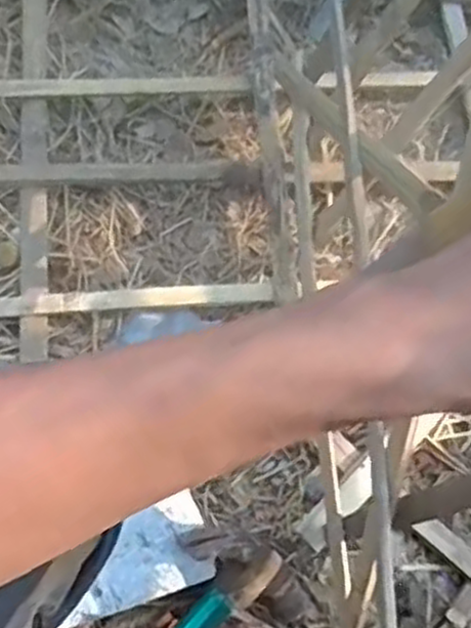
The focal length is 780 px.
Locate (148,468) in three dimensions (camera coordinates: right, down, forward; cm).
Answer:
(-2.8, 4.9, 24.2)

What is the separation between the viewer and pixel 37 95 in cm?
70.6

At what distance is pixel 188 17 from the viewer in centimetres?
80.3

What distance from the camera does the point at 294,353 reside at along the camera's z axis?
0.24m

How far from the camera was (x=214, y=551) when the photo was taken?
1.732 ft

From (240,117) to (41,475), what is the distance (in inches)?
22.59

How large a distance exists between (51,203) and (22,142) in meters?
0.06

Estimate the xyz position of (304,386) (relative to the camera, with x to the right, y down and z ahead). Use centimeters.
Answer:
(2.0, 2.2, 23.5)

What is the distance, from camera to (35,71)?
72.3cm

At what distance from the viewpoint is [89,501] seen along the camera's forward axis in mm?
243

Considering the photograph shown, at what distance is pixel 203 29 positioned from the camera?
799 mm

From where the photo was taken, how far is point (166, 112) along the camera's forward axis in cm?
75.4

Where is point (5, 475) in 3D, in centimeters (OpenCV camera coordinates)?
(-7.2, 5.0, 23.6)

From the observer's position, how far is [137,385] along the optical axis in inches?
9.41

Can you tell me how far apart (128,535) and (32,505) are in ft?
1.05
